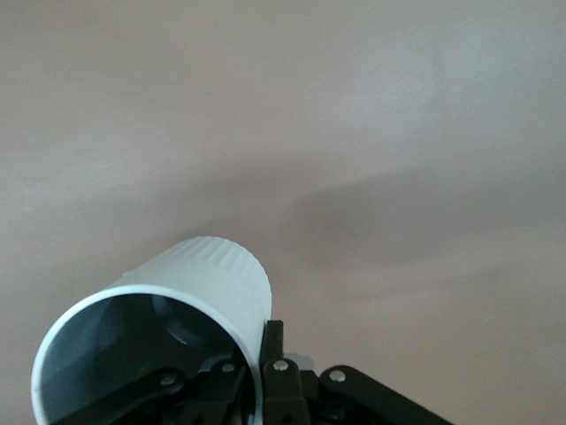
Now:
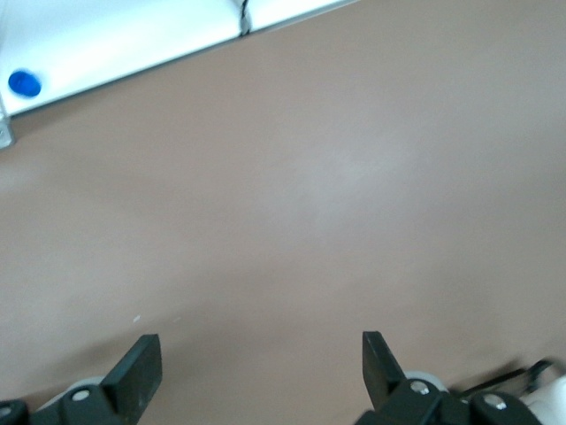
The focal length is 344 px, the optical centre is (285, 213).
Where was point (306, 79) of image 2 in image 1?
out of view
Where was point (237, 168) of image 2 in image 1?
[310, 38]
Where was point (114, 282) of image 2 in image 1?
[87, 220]
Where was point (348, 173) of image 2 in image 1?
[531, 72]
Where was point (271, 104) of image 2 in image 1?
out of view
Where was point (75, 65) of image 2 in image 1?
out of view
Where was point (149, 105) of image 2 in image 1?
out of view
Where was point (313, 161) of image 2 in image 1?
[465, 38]
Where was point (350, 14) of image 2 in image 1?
out of view
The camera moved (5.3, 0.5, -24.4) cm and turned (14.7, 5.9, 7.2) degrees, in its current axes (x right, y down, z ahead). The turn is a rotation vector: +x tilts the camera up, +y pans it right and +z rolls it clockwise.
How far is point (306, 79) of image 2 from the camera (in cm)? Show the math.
Match in image 1: out of view, so can't triangulate
Depth ≈ 55.4 cm
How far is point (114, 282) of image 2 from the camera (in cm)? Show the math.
Match in image 1: (87, 220)
Lens distortion: small
With the camera's turn undone = (87, 220) rotated by (-14.7, -5.9, -7.2) degrees = (33, 345)
Shift in x = 33 - 114 = -81 px
Pixels from centre = 33 - 285 = -252 px
Depth = (focal length * move right - pixels from centre * move ahead) / shift = (344 * 5.3 - (-252) * (-24.4)) / (-81) = (1823.2 - 6148.8) / (-81) = -4325.6 / (-81) = 53.4 cm
